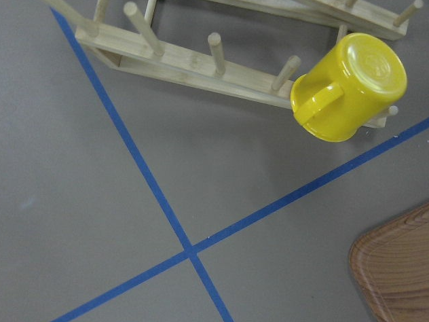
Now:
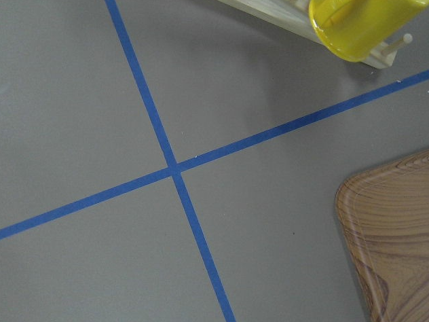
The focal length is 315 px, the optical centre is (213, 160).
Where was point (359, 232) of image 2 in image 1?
[376, 292]
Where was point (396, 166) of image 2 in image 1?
[405, 222]
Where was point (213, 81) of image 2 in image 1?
[214, 165]
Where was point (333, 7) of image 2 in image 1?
[309, 111]
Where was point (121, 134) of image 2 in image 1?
[138, 226]
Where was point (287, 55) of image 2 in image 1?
[280, 129]
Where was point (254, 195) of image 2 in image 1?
[269, 266]
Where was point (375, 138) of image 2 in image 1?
[379, 196]
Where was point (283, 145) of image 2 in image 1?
[289, 214]
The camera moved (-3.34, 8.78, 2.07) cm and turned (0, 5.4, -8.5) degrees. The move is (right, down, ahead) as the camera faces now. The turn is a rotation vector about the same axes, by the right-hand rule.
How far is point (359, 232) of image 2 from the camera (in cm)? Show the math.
Match in image 1: (376, 292)
Lens distortion: small
Corrected for the turn = (376, 292) rotated by (0, -5.4, 8.5) degrees = (320, 306)
Shift in y = 306 - 232 = 74 px
Pixels from centre = 306 - 160 = 146 px
Depth = (focal length · move down - pixels from centre · move ahead) / shift = (315 · 8.78 - 146 · 2.07) / 74 = (2765.7 - 302.22) / 74 = 2463.48 / 74 = 33.3 cm
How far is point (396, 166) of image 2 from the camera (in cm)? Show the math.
Match in image 1: (405, 222)
Lens distortion: small
Corrected for the turn = (405, 222) rotated by (0, -5.4, 8.5) degrees = (356, 243)
Shift in y = 243 - 166 = 77 px
Pixels from centre = 243 - 160 = 83 px
Depth = (focal length · move down - pixels from centre · move ahead) / shift = (315 · 8.78 - 83 · 2.07) / 77 = (2765.7 - 171.81) / 77 = 2593.89 / 77 = 33.7 cm
